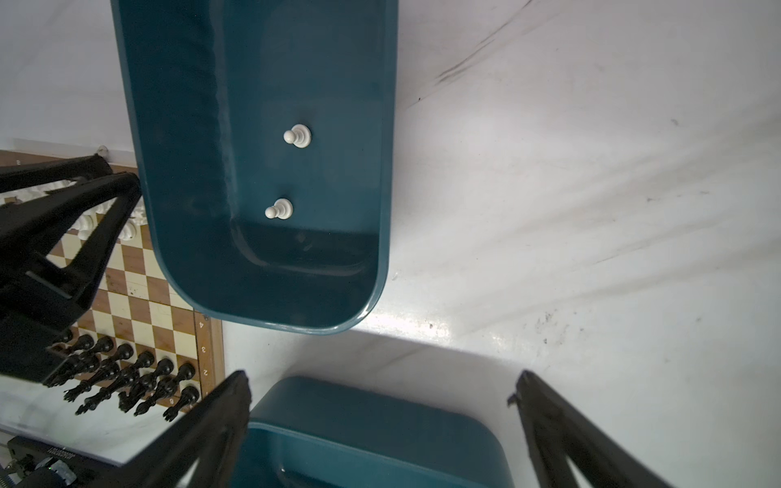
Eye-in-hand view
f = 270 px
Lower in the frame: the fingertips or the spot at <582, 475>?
The spot at <582, 475>
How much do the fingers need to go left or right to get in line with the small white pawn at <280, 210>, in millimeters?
78 millimeters left
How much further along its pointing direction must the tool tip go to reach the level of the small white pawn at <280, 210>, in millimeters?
144 millimeters
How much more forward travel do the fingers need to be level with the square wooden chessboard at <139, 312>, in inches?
5.9 inches
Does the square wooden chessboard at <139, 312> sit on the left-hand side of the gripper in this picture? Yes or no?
Yes
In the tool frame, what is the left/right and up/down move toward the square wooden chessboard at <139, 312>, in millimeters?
239 millimeters left / 105 millimeters down
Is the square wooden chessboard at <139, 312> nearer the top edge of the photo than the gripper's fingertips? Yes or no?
Yes
